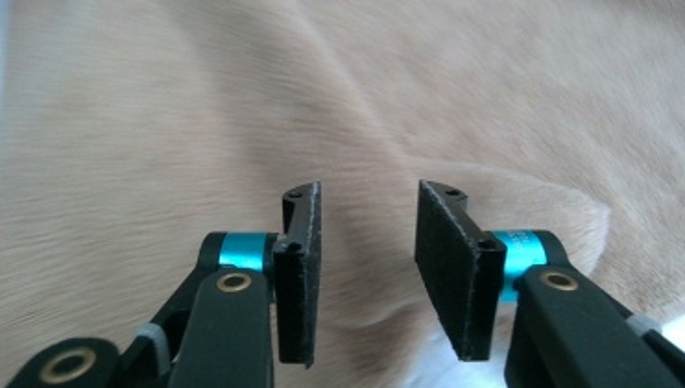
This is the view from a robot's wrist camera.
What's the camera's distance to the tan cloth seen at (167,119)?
222 millimetres
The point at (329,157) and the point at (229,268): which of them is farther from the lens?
the point at (329,157)
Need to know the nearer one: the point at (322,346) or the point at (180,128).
the point at (322,346)
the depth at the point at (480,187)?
186 millimetres
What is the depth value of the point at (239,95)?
222 millimetres
